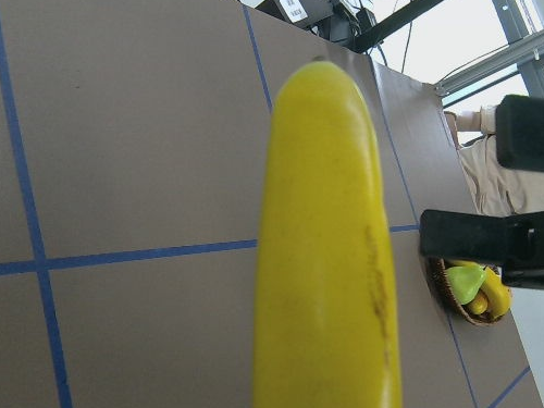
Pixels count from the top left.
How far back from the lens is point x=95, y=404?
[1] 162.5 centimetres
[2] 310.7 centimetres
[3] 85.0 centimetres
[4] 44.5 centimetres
4
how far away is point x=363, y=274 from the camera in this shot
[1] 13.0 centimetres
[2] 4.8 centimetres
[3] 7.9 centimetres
1
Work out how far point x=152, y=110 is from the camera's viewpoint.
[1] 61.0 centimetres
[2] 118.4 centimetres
1
